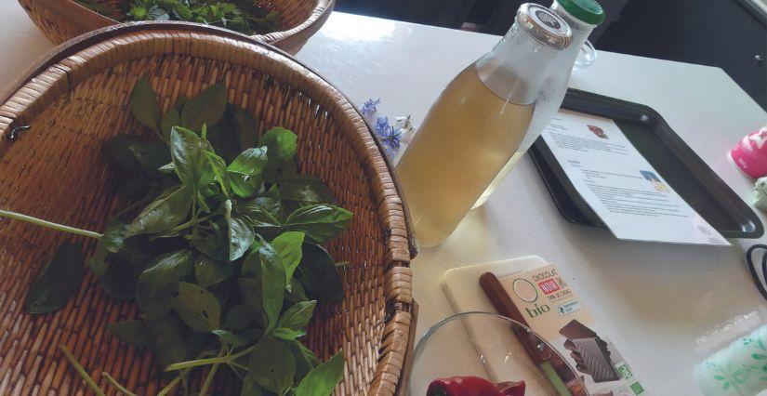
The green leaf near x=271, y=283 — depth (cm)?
~55.0 cm
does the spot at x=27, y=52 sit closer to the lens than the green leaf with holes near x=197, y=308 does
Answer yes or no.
no
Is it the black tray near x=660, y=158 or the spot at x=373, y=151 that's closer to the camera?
the spot at x=373, y=151
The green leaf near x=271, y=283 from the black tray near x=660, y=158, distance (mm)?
~798 mm
